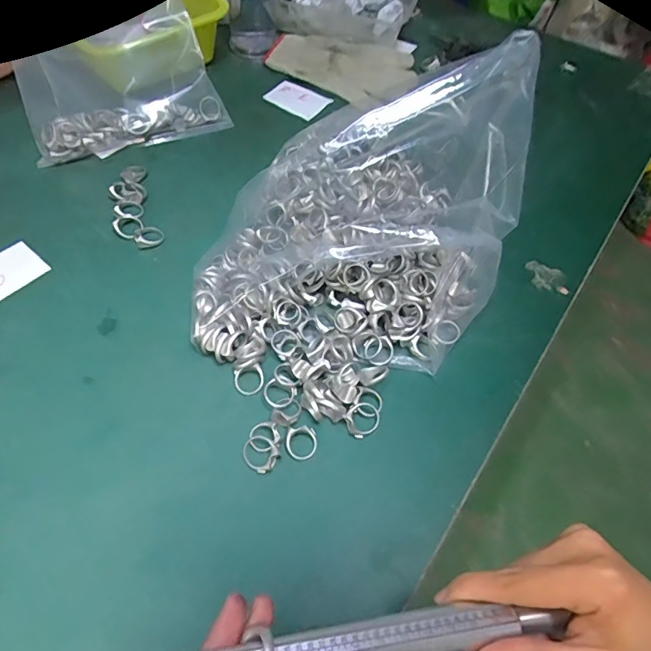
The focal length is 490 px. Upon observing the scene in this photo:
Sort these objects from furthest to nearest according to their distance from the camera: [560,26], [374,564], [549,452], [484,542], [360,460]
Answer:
[560,26] > [549,452] > [484,542] > [360,460] > [374,564]

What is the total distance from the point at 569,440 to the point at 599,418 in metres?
0.10

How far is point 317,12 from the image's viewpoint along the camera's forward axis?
74.2 cm

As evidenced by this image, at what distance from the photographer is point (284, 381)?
1.287ft

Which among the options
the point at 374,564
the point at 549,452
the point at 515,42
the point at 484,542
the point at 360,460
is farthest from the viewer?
the point at 549,452

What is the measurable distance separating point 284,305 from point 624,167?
0.54m

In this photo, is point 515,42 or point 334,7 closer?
point 515,42

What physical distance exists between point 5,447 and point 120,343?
4.43 inches

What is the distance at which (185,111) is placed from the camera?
0.58m

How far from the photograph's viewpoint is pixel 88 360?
41.0 cm

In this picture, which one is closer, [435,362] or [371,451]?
[371,451]

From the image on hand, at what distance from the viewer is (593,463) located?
118.9 centimetres

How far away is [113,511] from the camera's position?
349 mm

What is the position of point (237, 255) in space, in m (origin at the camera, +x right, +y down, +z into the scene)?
(-0.083, -0.066, 0.463)

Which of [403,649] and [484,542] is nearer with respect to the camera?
[403,649]

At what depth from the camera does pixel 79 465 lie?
36.5cm

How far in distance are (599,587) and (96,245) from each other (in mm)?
474

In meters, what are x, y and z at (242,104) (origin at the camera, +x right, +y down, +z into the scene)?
(-0.107, -0.285, 0.634)

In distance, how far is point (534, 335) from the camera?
17.57 inches

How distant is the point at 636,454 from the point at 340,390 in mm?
1125

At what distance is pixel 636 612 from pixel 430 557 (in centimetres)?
13.4

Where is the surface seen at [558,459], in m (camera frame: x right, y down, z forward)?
(0.569, 0.328, 1.205)

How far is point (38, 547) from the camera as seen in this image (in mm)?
328
